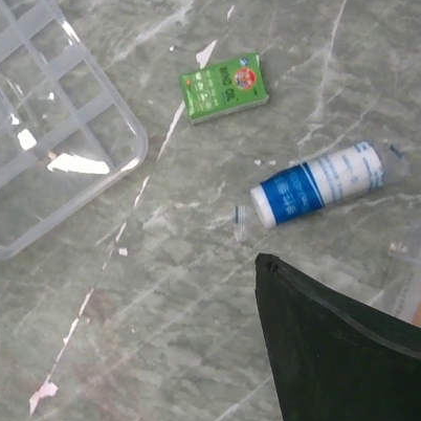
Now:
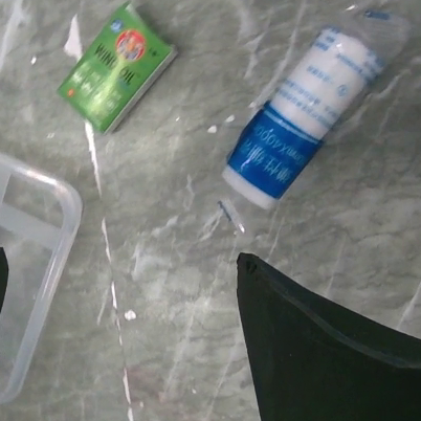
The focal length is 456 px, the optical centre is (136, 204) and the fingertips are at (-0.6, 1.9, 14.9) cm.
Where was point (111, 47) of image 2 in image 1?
[231, 72]
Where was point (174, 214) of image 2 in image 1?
[198, 200]
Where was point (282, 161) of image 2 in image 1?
[295, 200]
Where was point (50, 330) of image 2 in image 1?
[58, 231]
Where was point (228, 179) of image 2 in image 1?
[255, 194]
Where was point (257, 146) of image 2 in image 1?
[286, 182]
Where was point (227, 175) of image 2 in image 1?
[256, 191]
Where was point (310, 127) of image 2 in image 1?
[324, 190]
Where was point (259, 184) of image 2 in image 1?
[273, 207]
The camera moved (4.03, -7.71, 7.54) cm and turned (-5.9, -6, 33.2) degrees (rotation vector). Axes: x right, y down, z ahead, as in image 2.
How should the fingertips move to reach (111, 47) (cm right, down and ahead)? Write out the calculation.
Same point in image 1: (231, 72)
Lens distortion: small
With the camera's turn undone = (231, 72) rotated by (5.9, 6, -33.2) degrees = (176, -28)
Disparity in y = -28 - 47 = -75 px
Pixels from centre = -28 - 204 = -232 px
Depth = (focal length * move down - pixels from centre * move ahead) / disparity = (456 * (-7.71) - (-232) * 7.54) / (-75) = (-3515.76 - (-1749.28)) / (-75) = -1766.48 / (-75) = 23.6 cm
Right of the camera = (x - centre x) * depth / focal length = (111 - 136) * 23.6 / 456 = -1.3 cm
Down from the camera = (y - centre y) * depth / focal length = (47 - 204) * 23.6 / 456 = -8.1 cm
From the fingertips = (right, down, depth) - fingertips = (-1.3, -8.1, 23.6) - (-0.6, 1.9, 14.9) = (-0.7, -10.0, 8.7) cm
Between the fingers? no
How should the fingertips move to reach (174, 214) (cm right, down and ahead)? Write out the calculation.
Same point in image 1: (198, 200)
Lens distortion: small
With the camera's turn undone = (198, 200) rotated by (5.9, 6, -33.2) degrees = (219, 107)
Disparity in y = 107 - 214 = -107 px
Pixels from centre = 107 - 204 = -97 px
Depth = (focal length * move down - pixels from centre * move ahead) / disparity = (456 * (-7.71) - (-97) * 7.54) / (-107) = (-3515.76 - (-731.38)) / (-107) = -2784.38 / (-107) = 26.0 cm
Right of the camera = (x - centre x) * depth / focal length = (174 - 136) * 26.0 / 456 = 2.2 cm
Down from the camera = (y - centre y) * depth / focal length = (214 - 204) * 26.0 / 456 = 0.6 cm
From the fingertips = (right, down, depth) - fingertips = (2.2, 0.6, 26.0) - (-0.6, 1.9, 14.9) = (2.8, -1.3, 11.1) cm
Between the fingers? no
